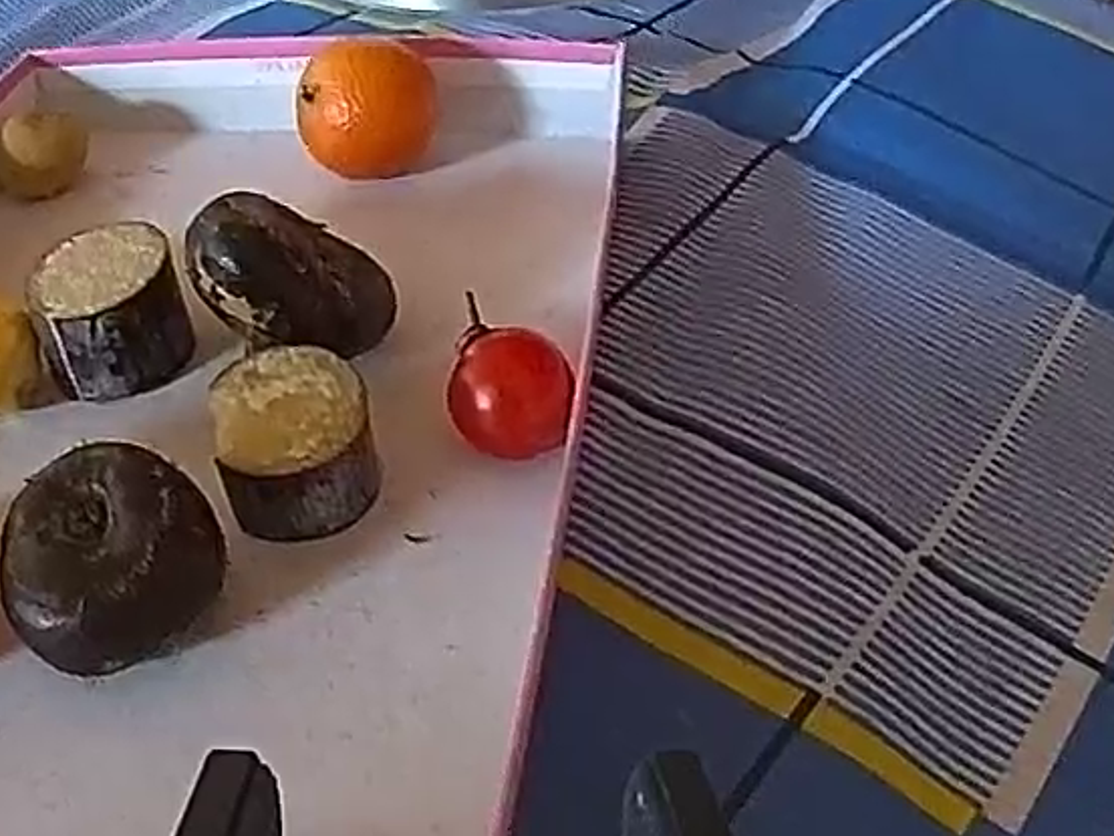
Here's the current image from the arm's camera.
> If the dark oval fruit at x=111, y=561 stays put and the red tomato at x=514, y=387 is nudged so they touch, which way is the red tomato at x=514, y=387 nudged, left or right, as the camera sees it?
a: left
b: right
a: left
> If this photo were flipped top-to-bottom, on which side of centre would the dark oval fruit at x=111, y=561 be: left or right?
a: left
b: right
a: left
> If the photo were rotated 90 degrees clockwise, which would be further left: the red tomato at x=514, y=387 or the dark oval fruit at x=111, y=561?
a: the red tomato
b: the dark oval fruit
b: the dark oval fruit
